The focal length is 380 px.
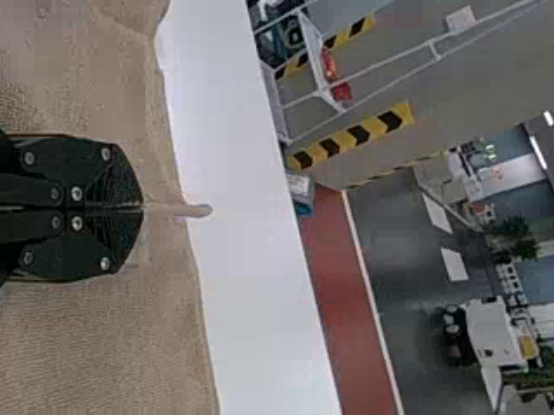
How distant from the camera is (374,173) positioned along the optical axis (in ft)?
9.07

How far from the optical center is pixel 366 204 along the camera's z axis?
3662mm

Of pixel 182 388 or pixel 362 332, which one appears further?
pixel 362 332

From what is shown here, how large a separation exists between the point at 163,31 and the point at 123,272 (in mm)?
278

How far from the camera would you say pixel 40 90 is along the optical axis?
236mm

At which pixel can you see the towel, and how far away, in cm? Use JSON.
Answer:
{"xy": [78, 344], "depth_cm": 21.1}

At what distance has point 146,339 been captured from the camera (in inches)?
9.73

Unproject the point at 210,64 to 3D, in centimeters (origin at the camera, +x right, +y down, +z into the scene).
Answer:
(-8.2, -17.5, 45.6)

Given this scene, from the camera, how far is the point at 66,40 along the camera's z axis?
262mm

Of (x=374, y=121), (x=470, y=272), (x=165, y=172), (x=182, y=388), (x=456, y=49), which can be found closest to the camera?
(x=182, y=388)

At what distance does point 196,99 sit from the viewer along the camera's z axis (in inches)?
16.06

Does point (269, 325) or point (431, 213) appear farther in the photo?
point (431, 213)

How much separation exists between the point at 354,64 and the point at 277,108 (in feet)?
1.71

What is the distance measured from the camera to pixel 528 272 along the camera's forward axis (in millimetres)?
12217

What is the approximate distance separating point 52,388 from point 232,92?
0.38 meters

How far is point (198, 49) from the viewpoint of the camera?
0.44 m

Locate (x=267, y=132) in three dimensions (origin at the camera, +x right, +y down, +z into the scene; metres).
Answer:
(-0.014, -0.103, 0.513)

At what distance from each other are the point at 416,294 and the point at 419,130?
242.6 centimetres
